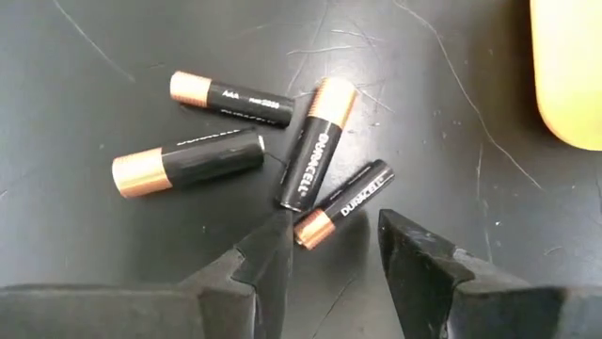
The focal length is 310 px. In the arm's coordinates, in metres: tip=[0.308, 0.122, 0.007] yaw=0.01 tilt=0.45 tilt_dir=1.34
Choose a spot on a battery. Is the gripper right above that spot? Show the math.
Battery: at (160, 169)
Where the gripper would land: (328, 221)
Error right in the picture ≈ -0.059 m
Error up in the picture ≈ 0.019 m
Picture right, in the arm's axes = (cos(yaw), sin(yaw)) = (cos(0.01), sin(0.01)) = (1.000, 0.010)
Picture up, in the arm's axes = (-sin(yaw), cos(yaw)) = (-0.010, 1.000)
Move = error right × picture right + error up × picture up = -0.059 × (1.000, 0.010) + 0.019 × (-0.010, 1.000) = (-0.059, 0.018) m
Goal = tip + move = (0.308, 0.122) + (-0.059, 0.018) = (0.249, 0.140) m
Distance to move = √((-0.059)² + 0.018²) = 0.062 m
Lined up (within 0.02 m)? 0.062 ≥ 0.02, so no
